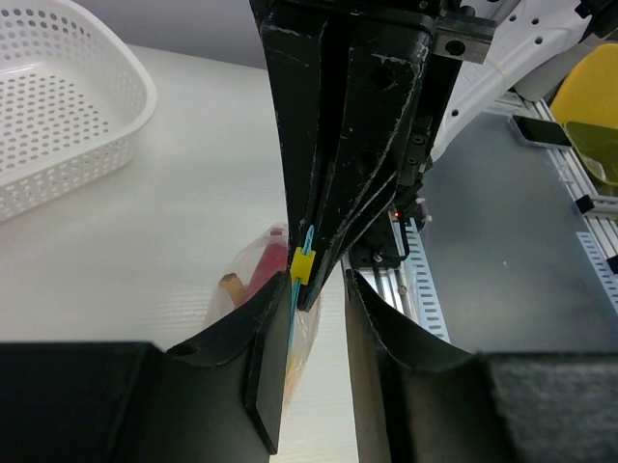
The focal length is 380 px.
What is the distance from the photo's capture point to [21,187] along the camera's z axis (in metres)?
0.340

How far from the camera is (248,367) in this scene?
6.8 cm

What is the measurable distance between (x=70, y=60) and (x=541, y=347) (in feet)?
2.413

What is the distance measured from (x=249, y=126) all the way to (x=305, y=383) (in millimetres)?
358

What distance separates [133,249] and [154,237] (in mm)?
25

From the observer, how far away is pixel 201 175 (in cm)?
48.1

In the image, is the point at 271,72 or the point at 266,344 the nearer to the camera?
the point at 266,344

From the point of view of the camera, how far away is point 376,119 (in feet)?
0.413

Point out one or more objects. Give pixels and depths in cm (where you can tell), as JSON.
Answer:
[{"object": "slider", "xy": [302, 264], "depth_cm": 15.9}, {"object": "zip strip", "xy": [295, 290]}]

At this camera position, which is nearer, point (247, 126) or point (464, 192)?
point (247, 126)

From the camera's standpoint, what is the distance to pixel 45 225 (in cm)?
39.0

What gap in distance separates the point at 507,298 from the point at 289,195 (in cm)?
49.2

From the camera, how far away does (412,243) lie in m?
0.534

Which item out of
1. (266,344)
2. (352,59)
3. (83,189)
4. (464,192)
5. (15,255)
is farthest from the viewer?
(464,192)

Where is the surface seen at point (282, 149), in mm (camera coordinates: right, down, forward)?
(-12, -33, 148)

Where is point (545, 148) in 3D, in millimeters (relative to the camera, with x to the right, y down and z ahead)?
(474, -173, 766)

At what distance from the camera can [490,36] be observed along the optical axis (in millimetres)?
113

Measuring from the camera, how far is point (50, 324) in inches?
13.69
